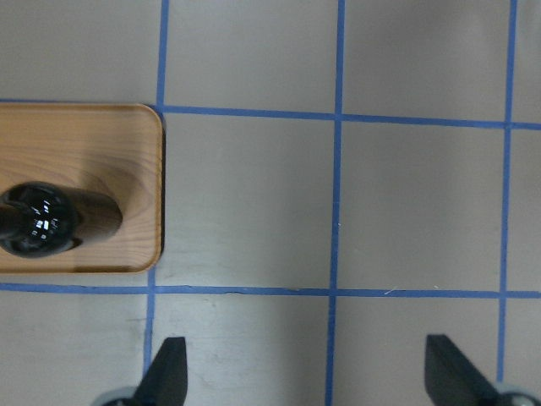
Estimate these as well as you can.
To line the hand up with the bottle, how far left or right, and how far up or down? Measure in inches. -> left: 8.7 in, up: 0.9 in
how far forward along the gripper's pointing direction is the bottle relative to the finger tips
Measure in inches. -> about 8.1 in
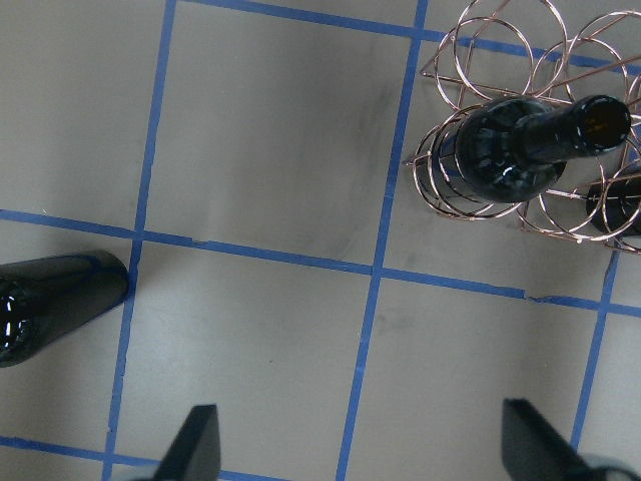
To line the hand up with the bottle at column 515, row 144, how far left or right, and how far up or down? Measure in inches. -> right: 4.1 in, up: 4.1 in
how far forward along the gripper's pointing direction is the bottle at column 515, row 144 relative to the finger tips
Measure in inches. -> about 5.1 in
